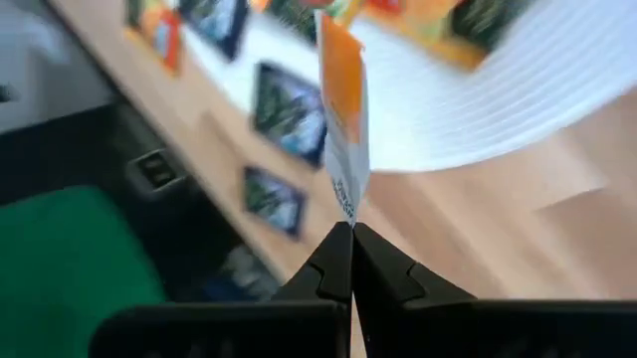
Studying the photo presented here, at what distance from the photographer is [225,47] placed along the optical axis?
27.0 centimetres

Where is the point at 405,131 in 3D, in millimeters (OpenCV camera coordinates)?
(54, -32, 216)

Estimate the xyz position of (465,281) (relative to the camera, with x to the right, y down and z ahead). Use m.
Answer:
(0.106, 0.077, 0.244)

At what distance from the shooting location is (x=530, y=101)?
0.17 meters

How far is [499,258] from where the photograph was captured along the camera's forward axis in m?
0.22

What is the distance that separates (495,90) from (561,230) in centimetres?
9.2

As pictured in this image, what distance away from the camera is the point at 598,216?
0.575 feet

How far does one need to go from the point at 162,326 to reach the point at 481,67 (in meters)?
0.19

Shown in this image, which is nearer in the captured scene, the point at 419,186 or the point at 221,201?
the point at 419,186

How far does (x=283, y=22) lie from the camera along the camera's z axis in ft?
0.75

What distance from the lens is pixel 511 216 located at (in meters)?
0.20

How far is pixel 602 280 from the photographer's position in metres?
0.19

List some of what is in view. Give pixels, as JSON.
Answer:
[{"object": "white-and-orange sachet", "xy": [341, 120]}]

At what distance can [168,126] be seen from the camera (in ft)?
1.23

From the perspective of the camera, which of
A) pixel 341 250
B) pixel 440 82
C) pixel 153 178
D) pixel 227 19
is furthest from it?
pixel 153 178

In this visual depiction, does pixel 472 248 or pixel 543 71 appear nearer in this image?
pixel 543 71

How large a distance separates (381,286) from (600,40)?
158 mm

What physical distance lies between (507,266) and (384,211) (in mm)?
92
